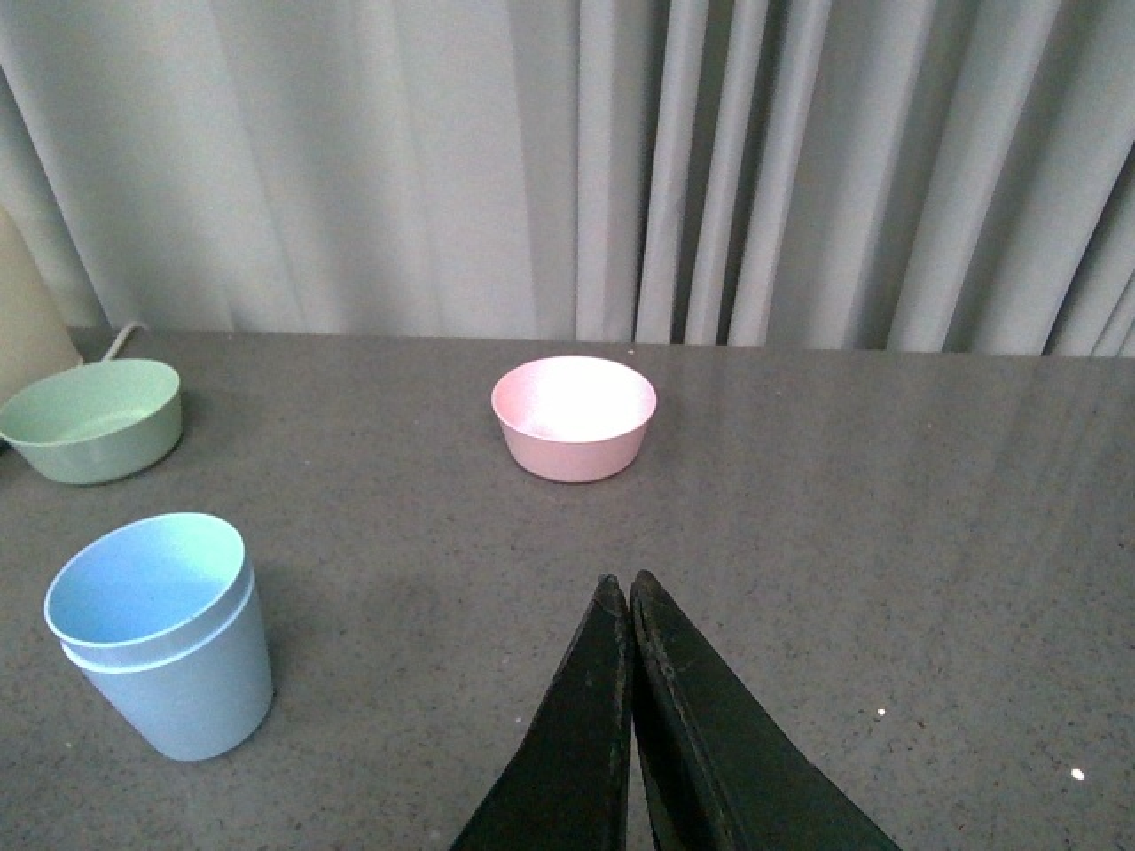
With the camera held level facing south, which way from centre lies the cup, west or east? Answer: east
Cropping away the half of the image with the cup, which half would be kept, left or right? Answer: right
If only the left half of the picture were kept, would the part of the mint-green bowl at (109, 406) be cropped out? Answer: no
